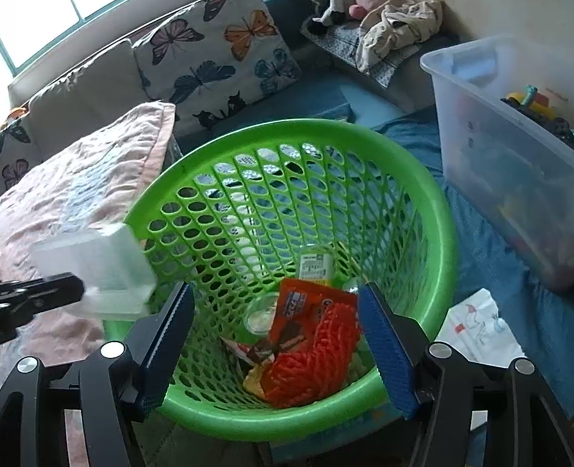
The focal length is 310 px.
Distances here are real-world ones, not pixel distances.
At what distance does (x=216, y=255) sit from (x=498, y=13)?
31.24 inches

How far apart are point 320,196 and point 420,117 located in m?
0.57

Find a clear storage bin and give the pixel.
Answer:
(542, 165)

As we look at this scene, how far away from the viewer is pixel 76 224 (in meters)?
0.32

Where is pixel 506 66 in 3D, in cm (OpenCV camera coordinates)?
(48.4, -34.6, 48.1)

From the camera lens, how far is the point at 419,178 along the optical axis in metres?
0.21

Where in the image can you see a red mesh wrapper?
(314, 358)

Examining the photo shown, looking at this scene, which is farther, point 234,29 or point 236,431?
point 234,29

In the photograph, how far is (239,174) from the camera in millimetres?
319

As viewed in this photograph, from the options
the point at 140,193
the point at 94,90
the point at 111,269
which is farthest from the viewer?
the point at 94,90

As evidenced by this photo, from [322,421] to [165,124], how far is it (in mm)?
477

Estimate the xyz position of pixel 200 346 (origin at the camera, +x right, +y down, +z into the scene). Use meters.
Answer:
(-0.085, 0.114, 0.290)

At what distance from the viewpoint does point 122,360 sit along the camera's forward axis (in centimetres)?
7.0

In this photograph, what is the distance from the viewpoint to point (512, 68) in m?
0.48

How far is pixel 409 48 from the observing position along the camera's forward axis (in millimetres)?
662

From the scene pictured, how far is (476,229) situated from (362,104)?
555mm

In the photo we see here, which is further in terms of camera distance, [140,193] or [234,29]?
[234,29]

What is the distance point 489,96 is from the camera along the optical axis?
329mm

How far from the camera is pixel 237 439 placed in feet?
0.45
